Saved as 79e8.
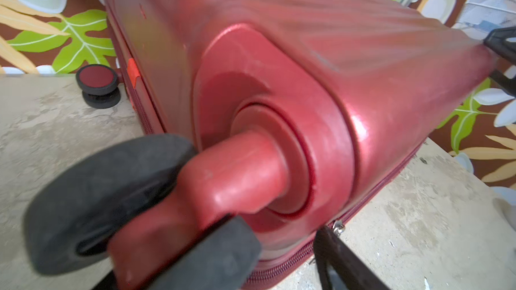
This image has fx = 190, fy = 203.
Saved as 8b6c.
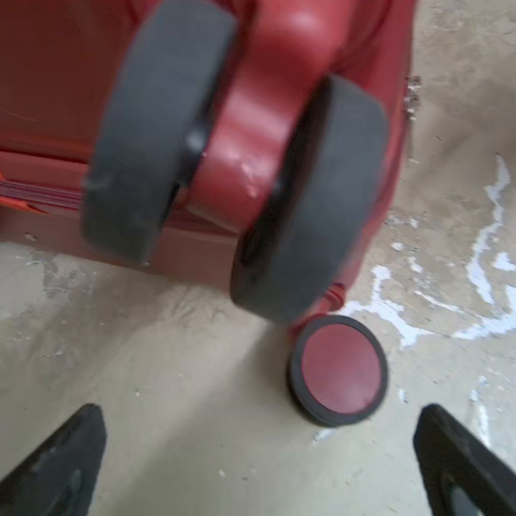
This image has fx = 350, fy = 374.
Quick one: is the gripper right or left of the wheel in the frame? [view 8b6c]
left
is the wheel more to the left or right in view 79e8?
left
